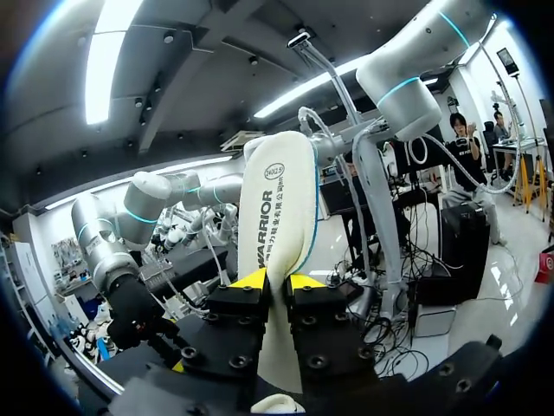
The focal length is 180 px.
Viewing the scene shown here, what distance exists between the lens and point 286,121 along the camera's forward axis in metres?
4.99

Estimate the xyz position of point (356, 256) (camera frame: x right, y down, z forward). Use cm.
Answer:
(62.6, 42.3, 134.4)

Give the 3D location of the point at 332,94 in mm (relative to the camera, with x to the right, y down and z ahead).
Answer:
(1458, -2955, 4151)

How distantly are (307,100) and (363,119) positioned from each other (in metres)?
4.31

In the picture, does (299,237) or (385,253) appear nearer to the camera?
(299,237)

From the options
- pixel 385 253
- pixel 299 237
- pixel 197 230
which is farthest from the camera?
pixel 197 230

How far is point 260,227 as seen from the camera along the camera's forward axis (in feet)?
0.46

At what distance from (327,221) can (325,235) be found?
2.499 ft

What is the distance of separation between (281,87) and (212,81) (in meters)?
1.72

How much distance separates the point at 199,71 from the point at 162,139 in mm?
2299

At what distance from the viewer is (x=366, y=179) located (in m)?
0.71

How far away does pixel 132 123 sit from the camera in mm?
2599

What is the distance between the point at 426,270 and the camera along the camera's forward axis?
30.77 inches

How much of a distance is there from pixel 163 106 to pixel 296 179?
340.1 centimetres

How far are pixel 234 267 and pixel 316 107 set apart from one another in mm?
4684

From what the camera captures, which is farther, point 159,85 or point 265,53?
point 265,53

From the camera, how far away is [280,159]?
0.486 feet

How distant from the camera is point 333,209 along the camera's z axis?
1.29 m

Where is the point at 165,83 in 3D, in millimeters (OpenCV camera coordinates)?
(-1730, -1838, 1953)

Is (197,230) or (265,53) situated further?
(265,53)

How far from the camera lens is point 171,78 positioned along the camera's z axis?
1.85m

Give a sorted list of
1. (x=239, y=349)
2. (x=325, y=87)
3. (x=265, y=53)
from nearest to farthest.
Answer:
(x=239, y=349) → (x=265, y=53) → (x=325, y=87)

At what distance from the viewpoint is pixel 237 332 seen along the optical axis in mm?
65
